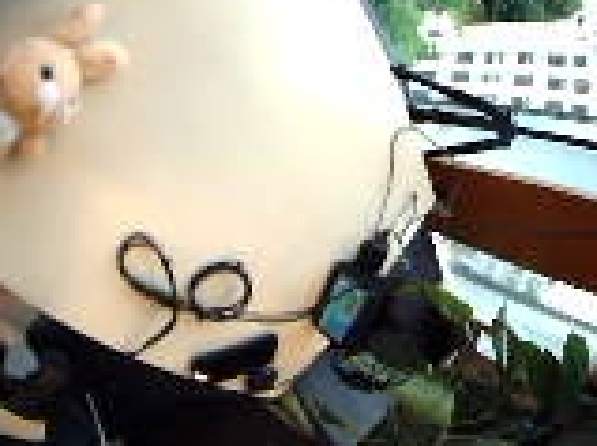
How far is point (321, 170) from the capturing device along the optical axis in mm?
343

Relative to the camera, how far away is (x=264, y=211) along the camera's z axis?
30.9 cm

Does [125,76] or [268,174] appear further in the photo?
[268,174]

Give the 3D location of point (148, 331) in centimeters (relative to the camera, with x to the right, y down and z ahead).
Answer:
(-14.7, 12.2, 27.0)

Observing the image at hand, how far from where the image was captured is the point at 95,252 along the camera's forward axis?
20.7cm

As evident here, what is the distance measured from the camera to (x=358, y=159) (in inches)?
15.10

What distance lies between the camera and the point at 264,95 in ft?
0.83

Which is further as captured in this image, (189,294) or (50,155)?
(189,294)

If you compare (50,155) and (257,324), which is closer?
(50,155)

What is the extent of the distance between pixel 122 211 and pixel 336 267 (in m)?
0.31

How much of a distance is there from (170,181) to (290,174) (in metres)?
0.14

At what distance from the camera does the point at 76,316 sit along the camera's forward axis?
0.711ft

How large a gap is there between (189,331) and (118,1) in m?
0.35

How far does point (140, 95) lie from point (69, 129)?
0.204 feet

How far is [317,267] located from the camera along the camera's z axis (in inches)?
15.96

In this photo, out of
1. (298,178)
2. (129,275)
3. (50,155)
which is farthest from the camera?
(298,178)

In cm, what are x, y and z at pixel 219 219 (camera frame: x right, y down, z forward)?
(-7.6, -0.2, 27.5)

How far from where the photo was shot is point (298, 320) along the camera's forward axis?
437 millimetres

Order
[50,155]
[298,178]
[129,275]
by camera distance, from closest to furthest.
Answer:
[50,155], [129,275], [298,178]

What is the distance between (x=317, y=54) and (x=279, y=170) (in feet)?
0.46

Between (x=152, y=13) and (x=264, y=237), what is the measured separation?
25.2cm

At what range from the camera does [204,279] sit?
0.953 feet

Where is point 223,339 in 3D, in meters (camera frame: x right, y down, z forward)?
(-0.091, 0.156, 0.365)
